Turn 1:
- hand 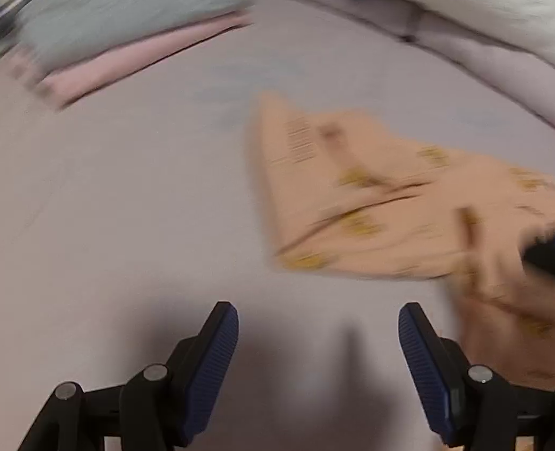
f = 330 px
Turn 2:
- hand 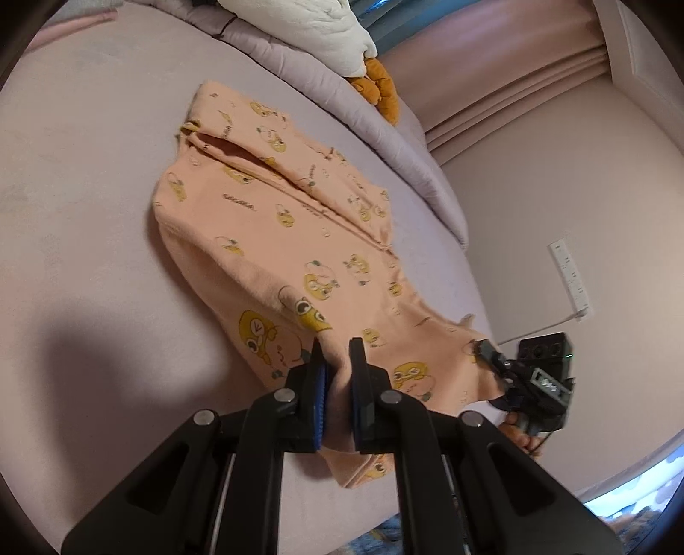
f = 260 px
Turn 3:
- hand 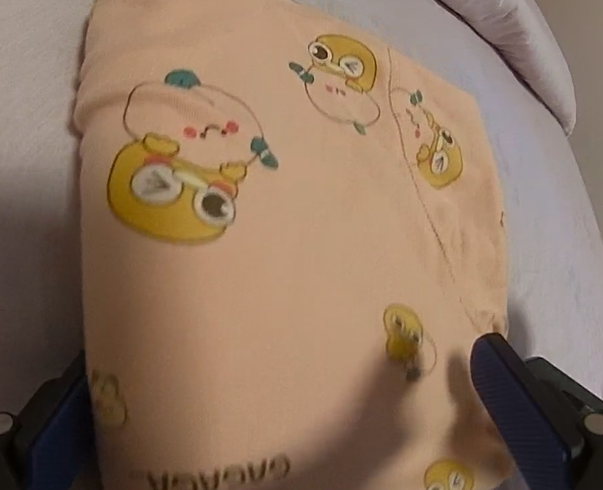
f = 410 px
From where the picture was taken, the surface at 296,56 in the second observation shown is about thirty-nine centimetres away.
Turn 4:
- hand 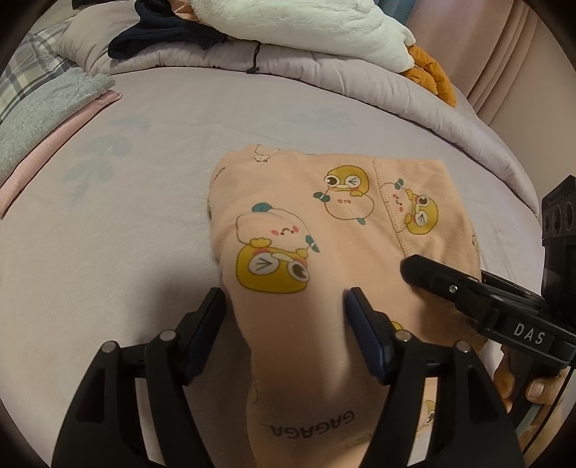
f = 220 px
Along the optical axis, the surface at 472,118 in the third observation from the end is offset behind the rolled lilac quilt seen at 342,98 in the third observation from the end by sixty-four centimetres.
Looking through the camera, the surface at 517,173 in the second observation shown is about one hundred eight centimetres away.
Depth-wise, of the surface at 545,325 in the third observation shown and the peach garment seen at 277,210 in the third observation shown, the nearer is the peach garment seen at 277,210 in the third observation shown.
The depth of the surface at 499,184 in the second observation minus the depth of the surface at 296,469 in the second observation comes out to one hundred centimetres.
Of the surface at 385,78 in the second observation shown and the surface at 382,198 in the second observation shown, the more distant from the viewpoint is the surface at 385,78 in the second observation shown.
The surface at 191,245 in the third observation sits nine centimetres from the camera.
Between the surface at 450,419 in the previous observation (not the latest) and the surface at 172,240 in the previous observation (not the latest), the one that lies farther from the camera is the surface at 450,419 in the previous observation (not the latest).
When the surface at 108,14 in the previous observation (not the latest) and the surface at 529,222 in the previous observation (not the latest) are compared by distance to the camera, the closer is the surface at 108,14 in the previous observation (not the latest).
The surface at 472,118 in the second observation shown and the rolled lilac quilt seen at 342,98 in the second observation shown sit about one hundred eight centimetres from each other.
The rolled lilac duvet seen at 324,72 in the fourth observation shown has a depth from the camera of thirty centimetres.
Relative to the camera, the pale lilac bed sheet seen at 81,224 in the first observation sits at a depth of eighteen centimetres.
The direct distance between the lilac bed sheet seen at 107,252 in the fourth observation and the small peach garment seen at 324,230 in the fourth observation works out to thirteen centimetres.
